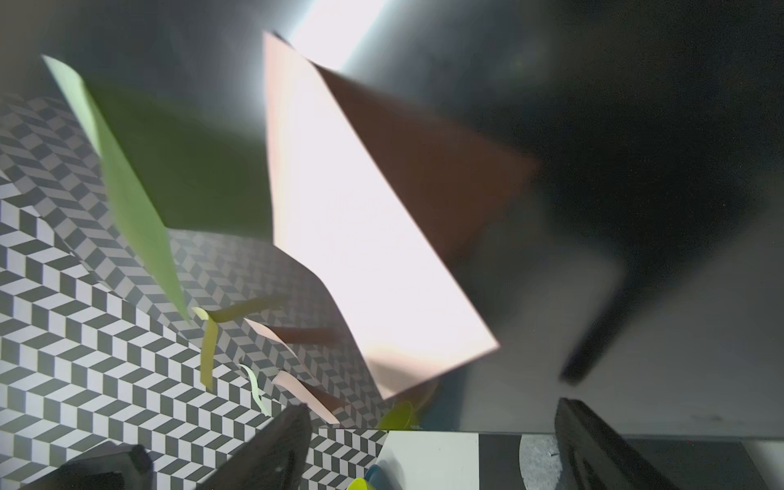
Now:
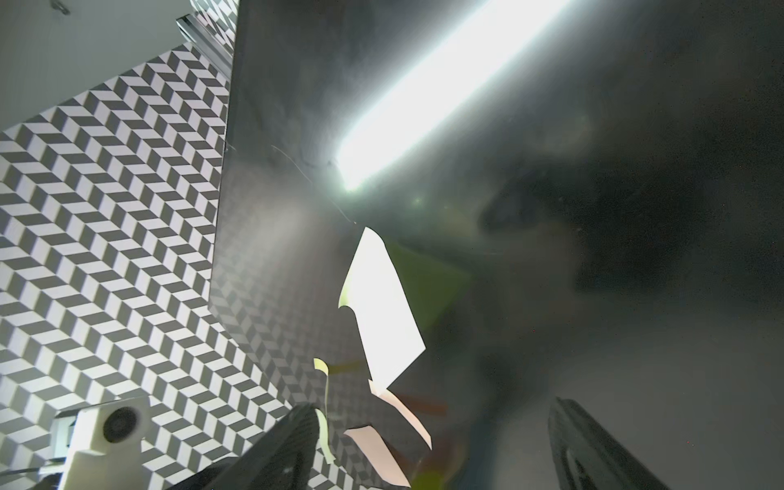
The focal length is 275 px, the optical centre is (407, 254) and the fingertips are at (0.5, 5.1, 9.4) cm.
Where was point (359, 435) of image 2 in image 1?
[285, 382]
